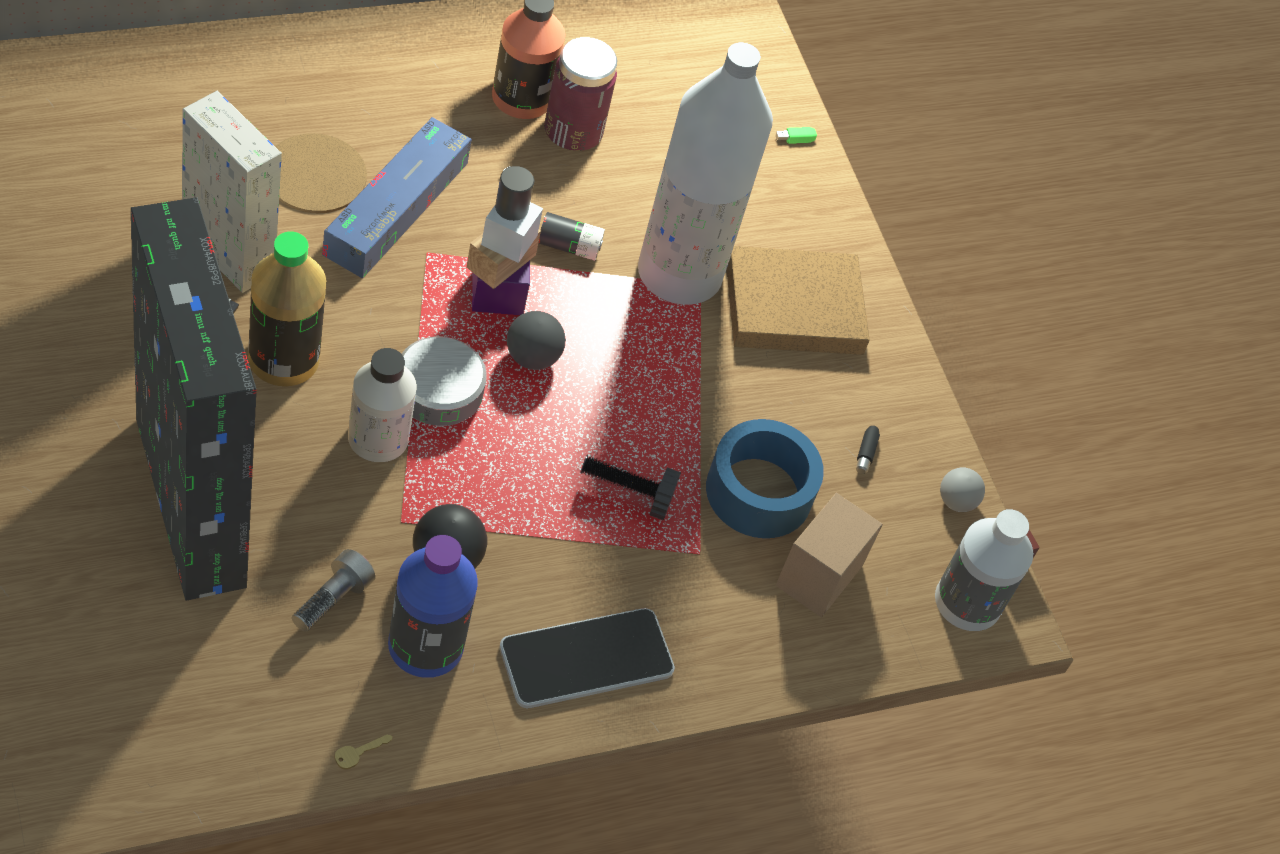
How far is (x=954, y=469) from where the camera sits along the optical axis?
2107 millimetres

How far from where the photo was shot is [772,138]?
7.747 feet

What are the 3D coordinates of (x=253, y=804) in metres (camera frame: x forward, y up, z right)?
(1.827, -0.313, -0.321)

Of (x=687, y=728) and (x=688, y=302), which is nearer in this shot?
(x=687, y=728)

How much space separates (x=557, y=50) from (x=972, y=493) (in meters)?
0.621

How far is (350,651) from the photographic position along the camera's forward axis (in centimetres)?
192.3

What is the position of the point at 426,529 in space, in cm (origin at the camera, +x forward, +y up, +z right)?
(194.0, -9.0, -18.8)

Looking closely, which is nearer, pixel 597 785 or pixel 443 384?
pixel 443 384

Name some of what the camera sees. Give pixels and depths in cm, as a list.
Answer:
- block (511, 233): 206.2 cm
- bolt (342, 581): 192.9 cm

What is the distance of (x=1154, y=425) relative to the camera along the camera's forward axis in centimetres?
335.9

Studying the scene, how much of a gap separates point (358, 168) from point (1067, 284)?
1.587m

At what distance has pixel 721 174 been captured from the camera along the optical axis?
2049mm

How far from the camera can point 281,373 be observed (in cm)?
205.4

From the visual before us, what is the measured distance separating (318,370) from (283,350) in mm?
69

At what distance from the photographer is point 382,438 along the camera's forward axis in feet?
6.587

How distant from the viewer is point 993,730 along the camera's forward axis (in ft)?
9.852

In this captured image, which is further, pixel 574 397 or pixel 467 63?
pixel 467 63

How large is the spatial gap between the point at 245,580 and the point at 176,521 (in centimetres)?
9.0
